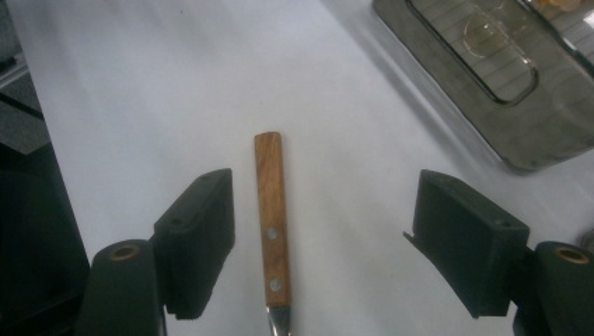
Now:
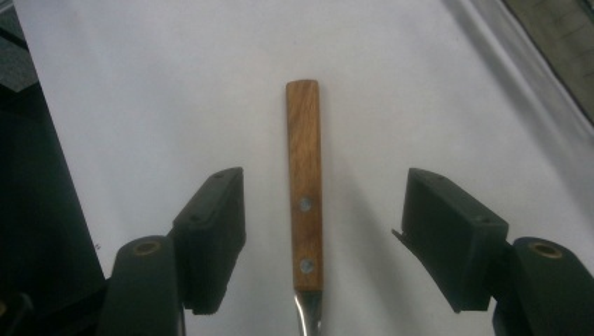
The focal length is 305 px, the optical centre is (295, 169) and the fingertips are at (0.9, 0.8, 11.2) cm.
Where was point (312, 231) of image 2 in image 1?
[279, 254]
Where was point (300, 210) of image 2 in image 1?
[268, 238]
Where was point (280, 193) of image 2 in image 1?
[253, 226]
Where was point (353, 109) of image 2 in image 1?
[310, 153]
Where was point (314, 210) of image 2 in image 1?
[280, 237]
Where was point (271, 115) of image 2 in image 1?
[243, 162]
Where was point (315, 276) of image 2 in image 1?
[283, 293]
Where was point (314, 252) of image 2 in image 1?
[281, 273]
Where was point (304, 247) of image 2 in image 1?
[273, 268]
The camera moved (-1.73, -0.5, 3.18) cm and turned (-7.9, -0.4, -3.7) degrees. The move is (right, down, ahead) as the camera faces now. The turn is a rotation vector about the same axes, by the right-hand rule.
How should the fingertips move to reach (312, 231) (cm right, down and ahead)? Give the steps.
Match in image 1: (279, 254)
Lens distortion: small
Corrected for the turn = (279, 254) rotated by (7.9, 0.4, 3.7) degrees = (278, 209)
Shift in x = 278 - 312 = -34 px
Pixels from centre = 278 - 295 = -17 px
Depth = (focal length · move right - pixels from centre · move ahead) / shift = (305 · (-1.73) - (-17) · 3.18) / (-34) = (-527.65 - (-54.06)) / (-34) = -473.59 / (-34) = 13.9 cm
Right of the camera = (x - centre x) · depth / focal length = (312 - 295) · 13.9 / 305 = 0.8 cm
Down from the camera = (y - centre y) · depth / focal length = (231 - 169) · 13.9 / 305 = 2.8 cm
Offset = (right, down, depth) - fingertips = (0.8, 2.8, 13.9) - (0.9, 0.8, 11.2) = (-0.1, 2.0, 2.7) cm
Between the fingers? no
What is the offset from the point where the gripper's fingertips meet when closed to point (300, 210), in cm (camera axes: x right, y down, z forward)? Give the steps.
Match in image 1: (268, 238)
Lens distortion: small
Corrected for the turn = (268, 238) rotated by (7.9, 0.4, 3.7) degrees = (268, 193)
Shift in x = 268 - 300 = -32 px
Pixels from centre = 268 - 295 = -27 px
Depth = (focal length · move right - pixels from centre · move ahead) / shift = (305 · (-1.73) - (-27) · 3.18) / (-32) = (-527.65 - (-85.86)) / (-32) = -441.79 / (-32) = 13.8 cm
Right of the camera = (x - centre x) · depth / focal length = (300 - 295) · 13.8 / 305 = 0.2 cm
Down from the camera = (y - centre y) · depth / focal length = (210 - 169) · 13.8 / 305 = 1.9 cm
Offset = (right, down, depth) - fingertips = (0.2, 1.9, 13.8) - (0.9, 0.8, 11.2) = (-0.7, 1.1, 2.6) cm
Between the fingers? no
